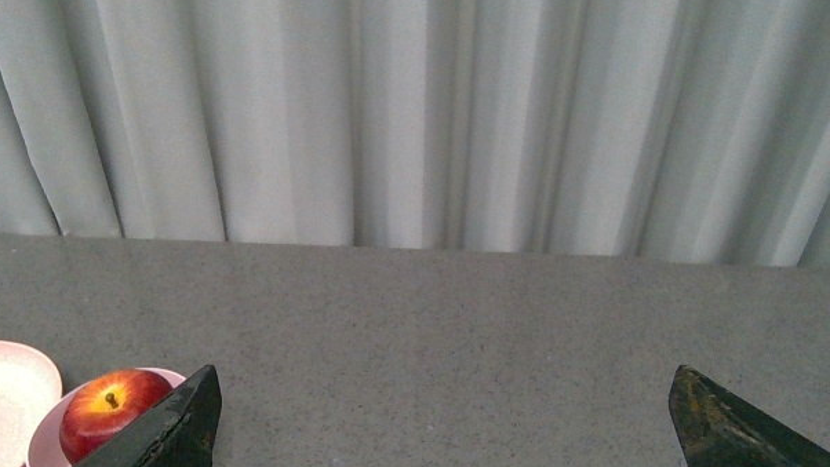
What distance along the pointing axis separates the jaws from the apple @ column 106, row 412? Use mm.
197 mm

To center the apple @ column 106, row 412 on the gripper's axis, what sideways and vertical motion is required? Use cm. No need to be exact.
left: 21 cm / down: 21 cm

